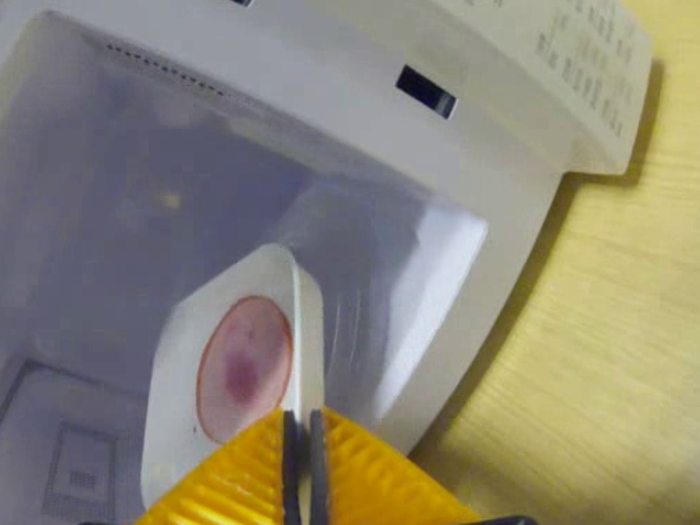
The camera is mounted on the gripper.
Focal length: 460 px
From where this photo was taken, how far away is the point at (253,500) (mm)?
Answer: The camera is 89 mm from the point at (253,500).
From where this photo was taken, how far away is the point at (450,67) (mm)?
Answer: The camera is 128 mm from the point at (450,67).
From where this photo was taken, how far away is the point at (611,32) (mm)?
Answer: The camera is 132 mm from the point at (611,32).
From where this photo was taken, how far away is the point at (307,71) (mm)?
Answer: The camera is 123 mm from the point at (307,71).
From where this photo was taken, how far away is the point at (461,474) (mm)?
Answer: The camera is 184 mm from the point at (461,474).
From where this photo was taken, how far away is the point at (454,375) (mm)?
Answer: The camera is 187 mm from the point at (454,375).
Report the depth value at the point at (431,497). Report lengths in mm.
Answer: 93 mm.
